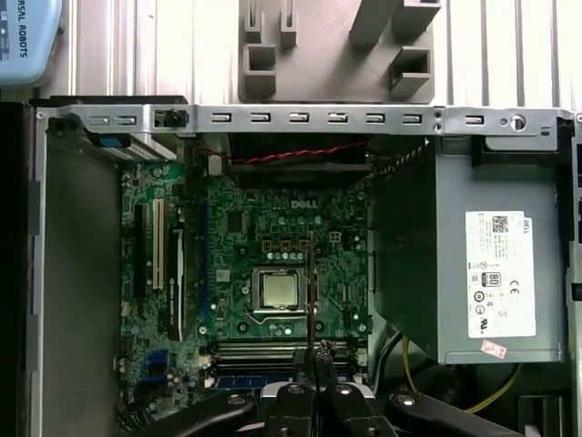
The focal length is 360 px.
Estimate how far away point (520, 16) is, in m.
0.392
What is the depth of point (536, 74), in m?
0.390
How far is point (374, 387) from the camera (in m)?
0.356
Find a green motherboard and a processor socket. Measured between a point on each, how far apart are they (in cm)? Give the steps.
Green motherboard: pixel (215, 250), depth ≈ 35.8 cm
Processor socket: pixel (277, 286), depth ≈ 35.3 cm
Gap in the image plane ≈ 7.1 cm
Depth gap = 35.8 - 35.3 = 0.5 cm
Distance = sqrt(gap in the image plane^2 + depth gap^2) = sqrt(7.1^2 + 0.5^2) = 7.1 cm
